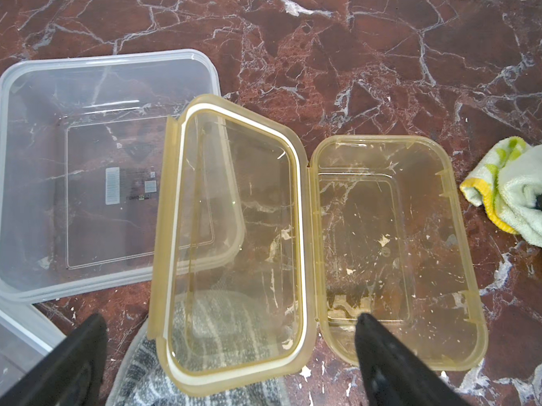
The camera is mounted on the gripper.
Give the along-axis distance from the fingertip plane to the sticker at pixel (112, 172). Answer in centimeters. Return JSON. Answer: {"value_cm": 18.2}
Report fingertip-to-green-and-white cloth at pixel (518, 170) range. Answer in centimeters. Return JSON. Answer: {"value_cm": 35.8}
What is the lateral distance, with direction, from the gripper tips to the sticker at pixel (112, 172) in centimeters? Return JSON. Count right as positive. Answer: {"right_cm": -12.1}
